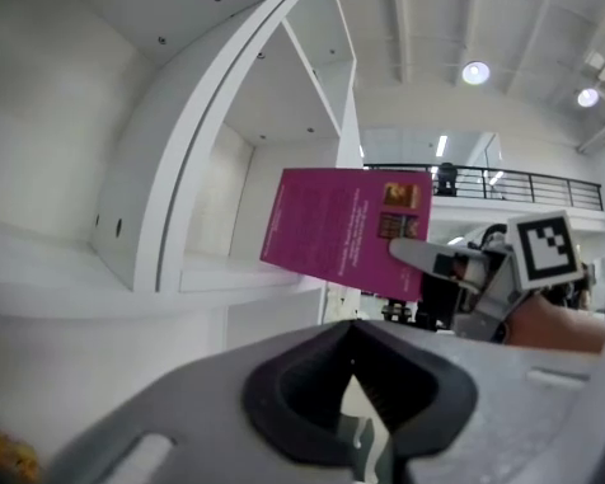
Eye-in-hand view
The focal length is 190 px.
[INFO] estimated depth of the surface at 262,276: 0.21 m.
[INFO] estimated depth of the magenta cover at pixel 345,229: 0.22 m.
[INFO] estimated depth of the surface at 463,89: 2.40 m.
[INFO] estimated depth of the surface at 431,69: 2.31 m.
[INFO] estimated depth of the surface at 287,263: 0.26 m.
[INFO] estimated depth of the surface at 451,272: 0.14 m.
[INFO] farther from lens, the surface at 375,125 or the surface at 406,146: The surface at 406,146.
